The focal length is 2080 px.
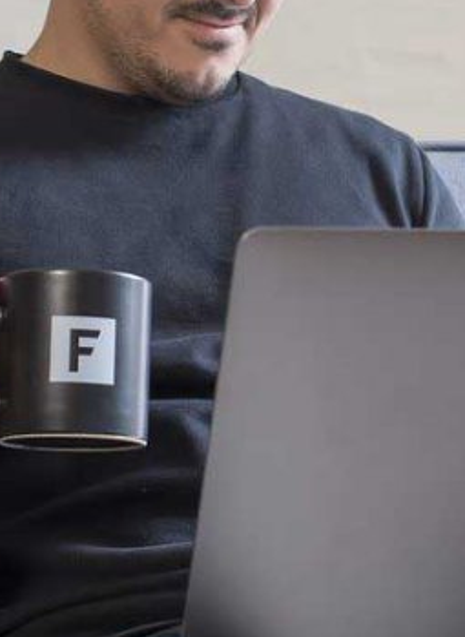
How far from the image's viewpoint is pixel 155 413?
1383mm

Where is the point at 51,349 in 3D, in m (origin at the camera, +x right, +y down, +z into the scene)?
(-0.10, 0.02, 1.12)

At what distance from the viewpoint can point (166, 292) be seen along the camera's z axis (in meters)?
1.45

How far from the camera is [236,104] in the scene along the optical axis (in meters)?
1.60

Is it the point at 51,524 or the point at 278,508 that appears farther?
the point at 51,524

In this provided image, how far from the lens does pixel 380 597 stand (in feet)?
3.52

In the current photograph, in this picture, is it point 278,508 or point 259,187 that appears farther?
point 259,187

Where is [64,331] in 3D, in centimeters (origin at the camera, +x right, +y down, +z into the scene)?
(-9, 1, 112)

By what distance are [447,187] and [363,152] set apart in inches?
4.9

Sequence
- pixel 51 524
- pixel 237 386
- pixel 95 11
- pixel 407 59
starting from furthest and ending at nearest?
pixel 407 59 → pixel 95 11 → pixel 51 524 → pixel 237 386

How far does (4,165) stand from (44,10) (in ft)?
6.10

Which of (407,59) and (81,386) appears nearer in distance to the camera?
(81,386)

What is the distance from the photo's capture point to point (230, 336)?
3.23ft

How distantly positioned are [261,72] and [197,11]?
79.1 inches

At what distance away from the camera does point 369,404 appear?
1.01 m

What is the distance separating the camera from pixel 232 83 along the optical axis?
5.34ft

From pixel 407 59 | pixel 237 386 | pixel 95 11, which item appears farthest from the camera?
pixel 407 59

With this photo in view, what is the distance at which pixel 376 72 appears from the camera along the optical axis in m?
3.64

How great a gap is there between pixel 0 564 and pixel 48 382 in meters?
0.25

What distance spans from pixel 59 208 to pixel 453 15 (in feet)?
7.70

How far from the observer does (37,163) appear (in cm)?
148

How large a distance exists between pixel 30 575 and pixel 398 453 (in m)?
0.37

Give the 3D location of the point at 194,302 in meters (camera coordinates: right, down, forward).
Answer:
(-0.03, -0.01, 1.46)
